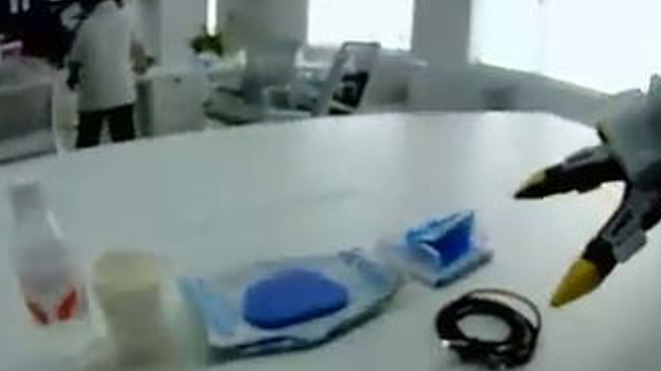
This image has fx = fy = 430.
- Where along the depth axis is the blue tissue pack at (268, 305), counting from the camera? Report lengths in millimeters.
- Close to 420 millimeters.
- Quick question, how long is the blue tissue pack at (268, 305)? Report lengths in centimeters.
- About 20.1 centimeters, I think.
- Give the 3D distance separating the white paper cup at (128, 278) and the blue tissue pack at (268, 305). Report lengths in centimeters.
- It comes to 14.3 centimeters.
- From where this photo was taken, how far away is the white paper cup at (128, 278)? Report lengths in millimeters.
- It's 333 millimeters away.
